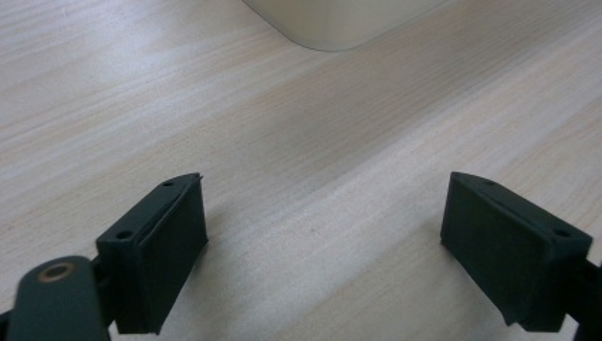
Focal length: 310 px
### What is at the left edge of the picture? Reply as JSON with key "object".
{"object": "black gripper finger"}

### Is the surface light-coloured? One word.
Yes

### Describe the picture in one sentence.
Two black gripper fingers are held open over a pale wood-grain surface, with the bottom of a cream-coloured, rounded object partly visible at the top.

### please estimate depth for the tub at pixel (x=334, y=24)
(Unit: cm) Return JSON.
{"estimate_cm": 13.2}

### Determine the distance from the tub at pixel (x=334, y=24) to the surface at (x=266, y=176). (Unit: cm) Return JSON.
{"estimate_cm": 7.2}

